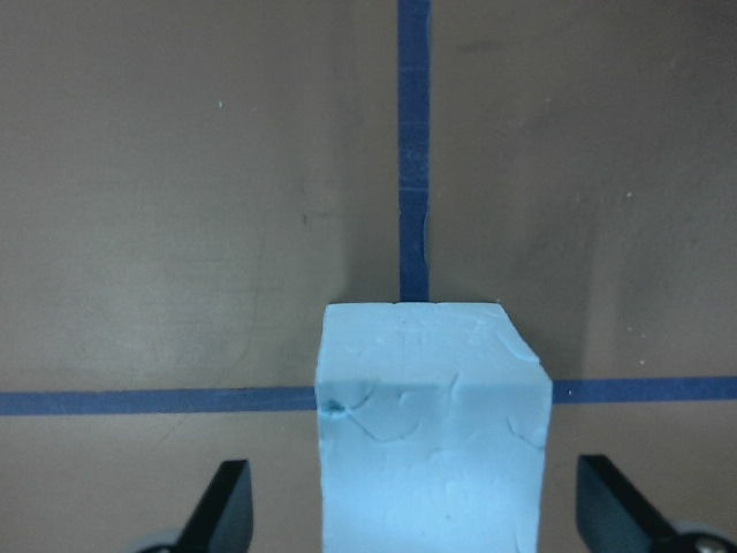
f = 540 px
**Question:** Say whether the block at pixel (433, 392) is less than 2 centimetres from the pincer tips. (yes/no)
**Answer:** no

